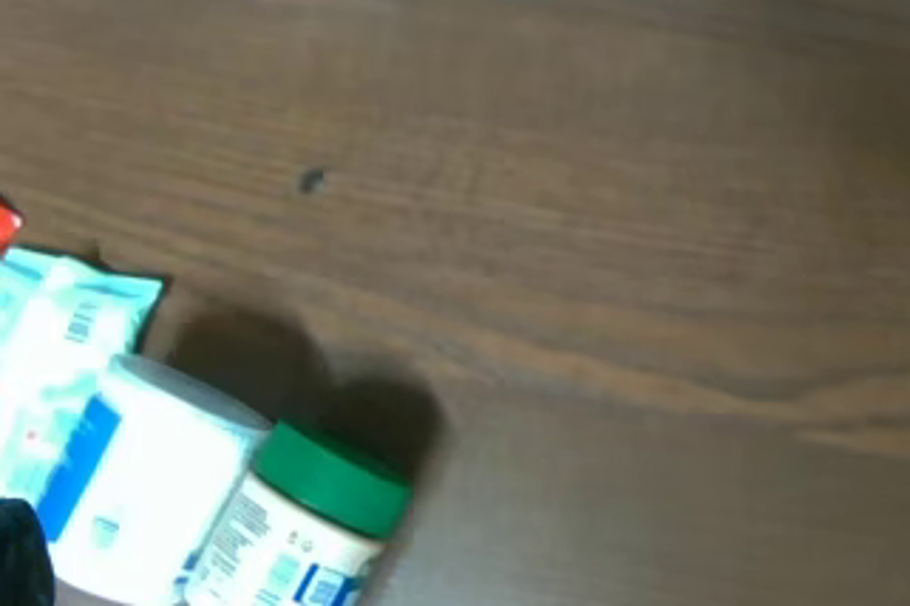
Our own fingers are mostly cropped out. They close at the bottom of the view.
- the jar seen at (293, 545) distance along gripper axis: 20.9cm
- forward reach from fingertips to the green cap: 22.5cm
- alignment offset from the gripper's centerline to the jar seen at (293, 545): Left 8.2cm / down 19.1cm
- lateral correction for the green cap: Left 6.8cm
